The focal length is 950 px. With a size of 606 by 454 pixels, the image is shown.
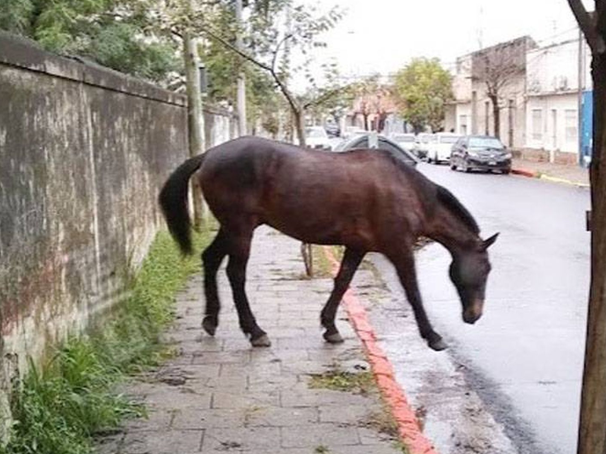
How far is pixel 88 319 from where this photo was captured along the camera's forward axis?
6677 mm

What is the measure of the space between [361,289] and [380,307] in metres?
1.04

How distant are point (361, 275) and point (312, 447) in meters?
6.94

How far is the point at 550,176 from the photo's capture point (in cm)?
3407

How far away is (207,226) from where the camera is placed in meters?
15.7

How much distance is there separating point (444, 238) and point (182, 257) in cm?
242

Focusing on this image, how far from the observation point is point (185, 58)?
49.4 feet

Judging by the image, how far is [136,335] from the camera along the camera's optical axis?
7.41m

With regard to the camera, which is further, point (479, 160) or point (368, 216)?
point (479, 160)

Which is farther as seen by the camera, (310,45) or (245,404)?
(310,45)

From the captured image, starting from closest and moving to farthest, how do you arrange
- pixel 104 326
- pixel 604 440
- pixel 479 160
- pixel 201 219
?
pixel 604 440 → pixel 104 326 → pixel 201 219 → pixel 479 160

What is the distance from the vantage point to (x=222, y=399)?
6.08 meters

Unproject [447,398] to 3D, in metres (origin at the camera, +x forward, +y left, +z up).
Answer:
(6.48, -0.98, -1.17)

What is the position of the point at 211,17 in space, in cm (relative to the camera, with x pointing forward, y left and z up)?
(1300, 125, 287)

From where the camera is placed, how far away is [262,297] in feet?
32.6

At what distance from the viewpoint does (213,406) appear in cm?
591

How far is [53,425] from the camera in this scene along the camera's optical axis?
4.81 metres

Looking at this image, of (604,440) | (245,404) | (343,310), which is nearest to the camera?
(604,440)

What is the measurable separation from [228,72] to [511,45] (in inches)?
1369

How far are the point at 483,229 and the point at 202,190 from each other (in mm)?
10488

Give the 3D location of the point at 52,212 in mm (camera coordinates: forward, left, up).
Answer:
(5869, 1543, 88)

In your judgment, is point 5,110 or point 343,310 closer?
point 5,110

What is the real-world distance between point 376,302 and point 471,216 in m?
2.94
